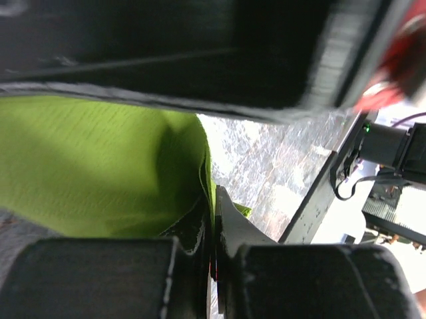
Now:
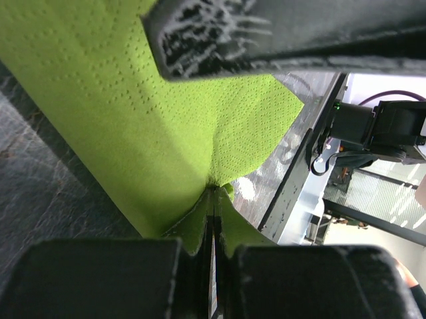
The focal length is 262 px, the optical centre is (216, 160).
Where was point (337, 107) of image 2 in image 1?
[367, 129]
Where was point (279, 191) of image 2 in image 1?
[297, 215]
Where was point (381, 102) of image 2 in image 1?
[416, 123]
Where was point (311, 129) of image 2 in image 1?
[336, 152]
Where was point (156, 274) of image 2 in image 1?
on the gripper
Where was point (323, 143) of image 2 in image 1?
[349, 166]
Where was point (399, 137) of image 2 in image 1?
out of view
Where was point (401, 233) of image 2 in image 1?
out of view
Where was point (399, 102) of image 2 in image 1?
out of view
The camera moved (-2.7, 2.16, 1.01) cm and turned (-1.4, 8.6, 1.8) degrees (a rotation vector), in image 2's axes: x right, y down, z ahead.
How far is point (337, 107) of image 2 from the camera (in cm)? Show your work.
In image 1: (367, 129)
Lens distortion: small
Without the rotation = (367, 129) rotated by (1.4, -8.6, -1.8) degrees = (318, 121)
Shift in x = 318 - 337 = -19 px
Pixels from centre = 318 - 216 = 102 px
Depth = (focal length × move right - pixels from centre × move ahead) / shift = (262 × (-2.7) - 102 × 1.01) / (-19) = (-707.4 - 103.02) / (-19) = -810.42 / (-19) = 42.7 cm
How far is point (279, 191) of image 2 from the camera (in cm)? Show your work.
In image 1: (297, 215)
Lens distortion: small
Without the rotation = (297, 215) rotated by (1.4, -8.6, -1.8) degrees = (257, 205)
Shift in x = 257 - 279 = -22 px
Pixels from centre = 257 - 216 = 41 px
Depth = (focal length × move right - pixels from centre × move ahead) / shift = (262 × (-2.7) - 41 × 1.01) / (-22) = (-707.4 - 41.41) / (-22) = -748.81 / (-22) = 34.0 cm
